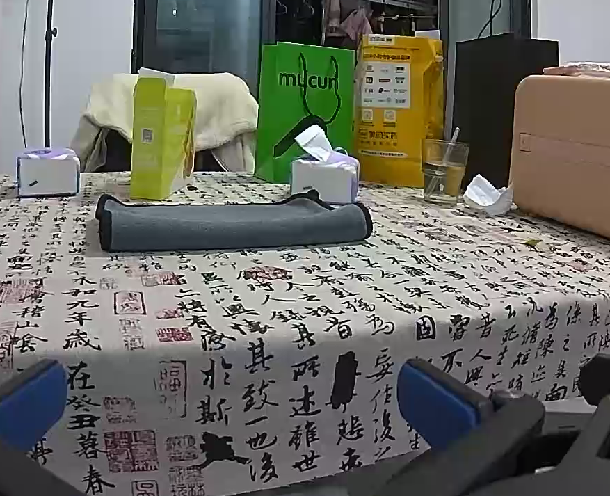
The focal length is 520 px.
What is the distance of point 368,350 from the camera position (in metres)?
0.36

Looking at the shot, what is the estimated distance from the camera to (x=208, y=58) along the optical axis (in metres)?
2.40

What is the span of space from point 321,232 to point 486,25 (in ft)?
9.41

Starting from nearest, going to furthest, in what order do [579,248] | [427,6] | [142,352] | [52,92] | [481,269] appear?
[142,352], [481,269], [579,248], [52,92], [427,6]

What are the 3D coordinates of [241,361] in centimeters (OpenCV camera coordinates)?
(-4.0, 7.3, 32.9)

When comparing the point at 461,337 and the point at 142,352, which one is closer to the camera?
the point at 142,352

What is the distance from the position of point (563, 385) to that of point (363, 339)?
256mm

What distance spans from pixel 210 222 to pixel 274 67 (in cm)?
53.6

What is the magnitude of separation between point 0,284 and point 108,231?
0.13m

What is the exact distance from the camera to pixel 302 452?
36.1 cm

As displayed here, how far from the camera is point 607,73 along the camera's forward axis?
66.5 cm

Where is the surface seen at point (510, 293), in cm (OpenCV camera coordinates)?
(18.9, 4.1, 45.1)

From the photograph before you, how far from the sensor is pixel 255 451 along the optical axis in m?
0.35

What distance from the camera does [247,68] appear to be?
247.7cm

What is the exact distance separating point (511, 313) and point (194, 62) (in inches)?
90.45

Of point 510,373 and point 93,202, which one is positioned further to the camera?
point 93,202

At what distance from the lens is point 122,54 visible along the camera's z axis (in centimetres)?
208.7

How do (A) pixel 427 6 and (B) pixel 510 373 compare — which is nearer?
(B) pixel 510 373

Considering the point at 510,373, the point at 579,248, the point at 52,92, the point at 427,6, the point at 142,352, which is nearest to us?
the point at 142,352

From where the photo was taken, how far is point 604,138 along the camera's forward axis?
2.182 ft

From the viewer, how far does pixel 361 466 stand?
37.6cm

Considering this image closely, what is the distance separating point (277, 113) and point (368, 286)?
1.988 feet

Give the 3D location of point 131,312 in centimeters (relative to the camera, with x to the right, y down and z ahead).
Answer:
(-12.3, 4.6, 35.5)
